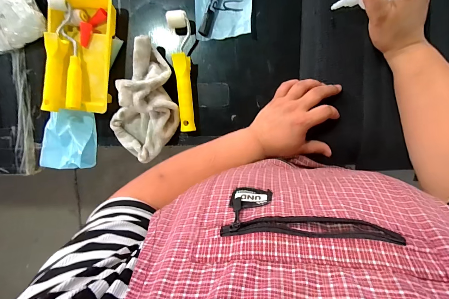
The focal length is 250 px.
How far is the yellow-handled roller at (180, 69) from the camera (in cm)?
43.5
